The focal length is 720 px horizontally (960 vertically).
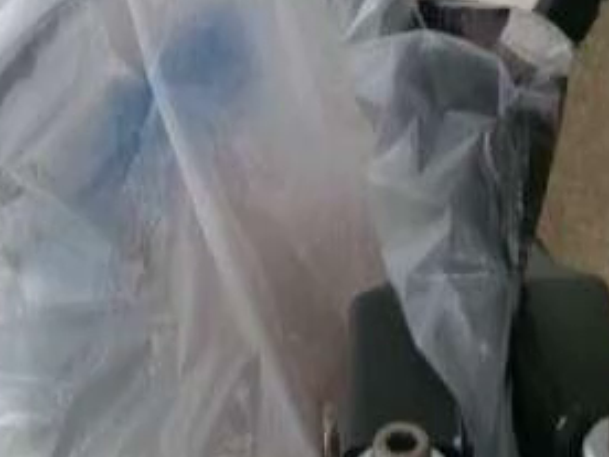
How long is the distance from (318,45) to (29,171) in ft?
0.277

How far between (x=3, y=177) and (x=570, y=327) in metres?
0.141

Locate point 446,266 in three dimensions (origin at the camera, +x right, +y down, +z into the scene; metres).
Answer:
(0.021, 0.004, 0.103)

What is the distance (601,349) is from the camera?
9.8cm

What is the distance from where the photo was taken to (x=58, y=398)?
0.626 ft

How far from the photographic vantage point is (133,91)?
172 mm

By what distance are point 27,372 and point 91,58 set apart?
64 millimetres

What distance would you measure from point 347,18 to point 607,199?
1.255ft

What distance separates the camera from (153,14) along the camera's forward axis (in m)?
0.159

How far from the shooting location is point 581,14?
49.4 cm

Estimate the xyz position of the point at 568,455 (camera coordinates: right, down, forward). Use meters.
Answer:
(0.034, 0.022, 0.089)

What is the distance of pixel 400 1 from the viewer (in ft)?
0.398

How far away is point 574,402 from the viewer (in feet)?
0.295

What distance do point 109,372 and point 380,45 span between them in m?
0.108

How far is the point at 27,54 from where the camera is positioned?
0.569ft

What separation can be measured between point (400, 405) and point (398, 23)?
50mm

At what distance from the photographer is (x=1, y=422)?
0.628 feet

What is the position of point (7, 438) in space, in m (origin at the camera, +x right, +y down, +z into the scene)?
(-0.075, 0.041, 0.191)
